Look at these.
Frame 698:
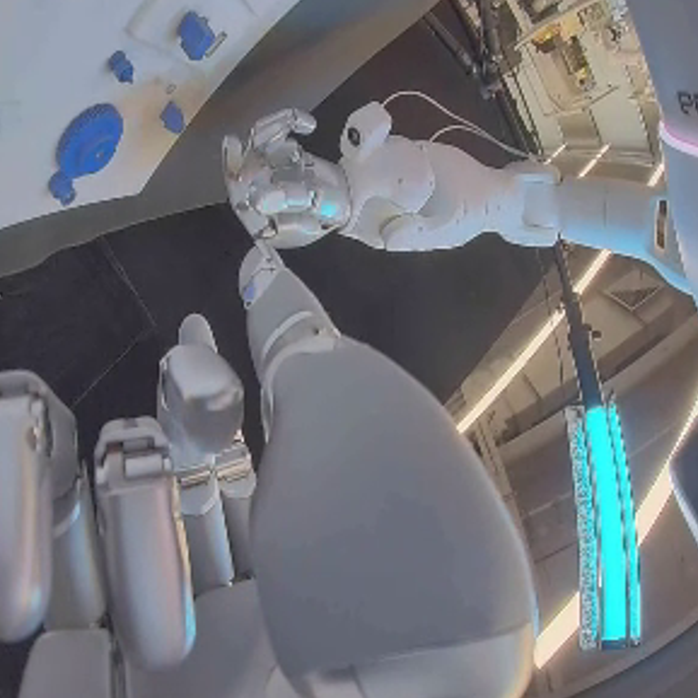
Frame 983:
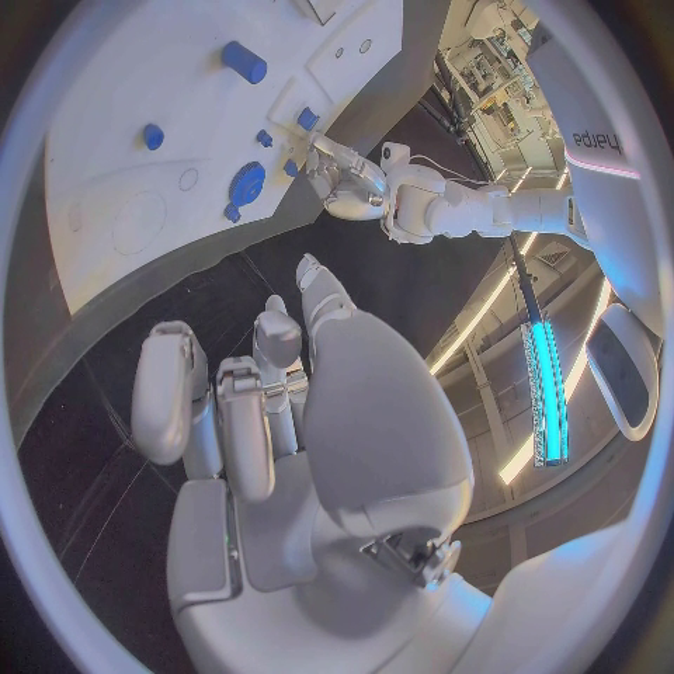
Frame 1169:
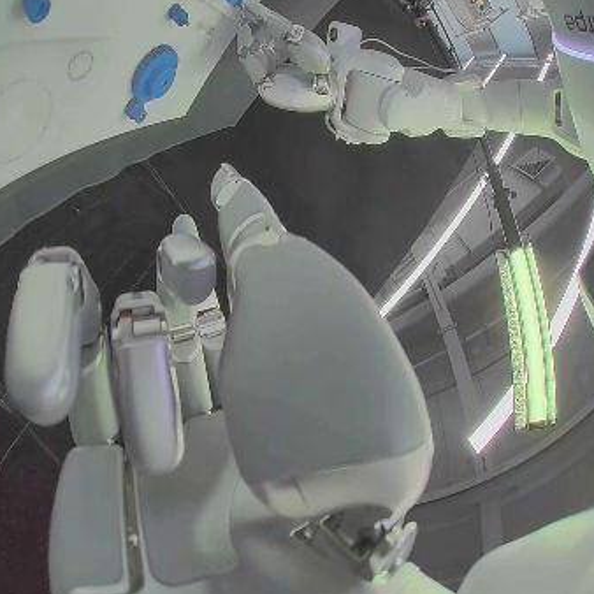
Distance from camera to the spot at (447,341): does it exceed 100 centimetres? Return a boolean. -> True
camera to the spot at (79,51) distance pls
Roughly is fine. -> ~8 centimetres.
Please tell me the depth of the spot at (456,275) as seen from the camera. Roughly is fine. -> ~293 centimetres.
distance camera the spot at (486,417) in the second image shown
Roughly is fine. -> ~209 centimetres.
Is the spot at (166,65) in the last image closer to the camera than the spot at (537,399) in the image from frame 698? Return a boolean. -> True
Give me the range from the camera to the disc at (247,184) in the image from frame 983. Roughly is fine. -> ~22 centimetres.
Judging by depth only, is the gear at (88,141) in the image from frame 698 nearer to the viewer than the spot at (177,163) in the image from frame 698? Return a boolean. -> True
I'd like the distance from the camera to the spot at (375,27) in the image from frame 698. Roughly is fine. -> ~48 centimetres.
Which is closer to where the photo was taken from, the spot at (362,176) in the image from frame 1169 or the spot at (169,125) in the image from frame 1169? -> The spot at (169,125) in the image from frame 1169.
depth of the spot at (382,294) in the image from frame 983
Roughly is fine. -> ~117 centimetres.
